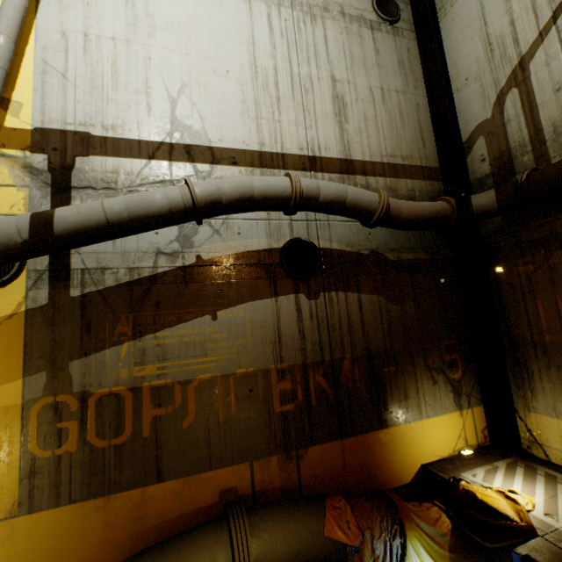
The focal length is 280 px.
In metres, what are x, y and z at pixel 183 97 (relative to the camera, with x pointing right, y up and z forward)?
(-1.80, 3.36, 5.16)

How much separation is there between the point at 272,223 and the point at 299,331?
206cm

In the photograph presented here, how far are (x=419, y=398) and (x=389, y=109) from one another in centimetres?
643

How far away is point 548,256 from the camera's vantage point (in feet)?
16.3

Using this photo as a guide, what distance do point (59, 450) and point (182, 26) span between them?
7.43 metres

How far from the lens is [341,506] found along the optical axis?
384 cm

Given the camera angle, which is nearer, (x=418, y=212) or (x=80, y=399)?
(x=80, y=399)

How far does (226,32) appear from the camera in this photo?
5.65 metres

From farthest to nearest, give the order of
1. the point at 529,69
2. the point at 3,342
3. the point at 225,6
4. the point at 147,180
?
1. the point at 225,6
2. the point at 529,69
3. the point at 147,180
4. the point at 3,342

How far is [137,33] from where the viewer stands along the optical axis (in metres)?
5.11

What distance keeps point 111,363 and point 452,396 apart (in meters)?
6.40

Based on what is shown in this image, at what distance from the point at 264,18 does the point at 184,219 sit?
5333 millimetres

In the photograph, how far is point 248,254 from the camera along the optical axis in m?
5.05

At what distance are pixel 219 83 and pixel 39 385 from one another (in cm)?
589

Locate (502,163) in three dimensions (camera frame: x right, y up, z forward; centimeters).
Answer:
(442, 234, 560)

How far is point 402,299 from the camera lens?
19.1 ft

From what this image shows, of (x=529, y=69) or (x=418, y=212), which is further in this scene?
(x=529, y=69)

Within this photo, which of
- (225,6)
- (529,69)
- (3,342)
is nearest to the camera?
(3,342)

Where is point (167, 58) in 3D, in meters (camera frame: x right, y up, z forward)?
(-2.10, 4.12, 5.20)

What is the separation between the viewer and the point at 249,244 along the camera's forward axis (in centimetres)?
508

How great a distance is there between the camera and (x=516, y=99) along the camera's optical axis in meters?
5.31

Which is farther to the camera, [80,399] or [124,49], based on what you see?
[124,49]

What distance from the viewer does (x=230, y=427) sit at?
14.8ft
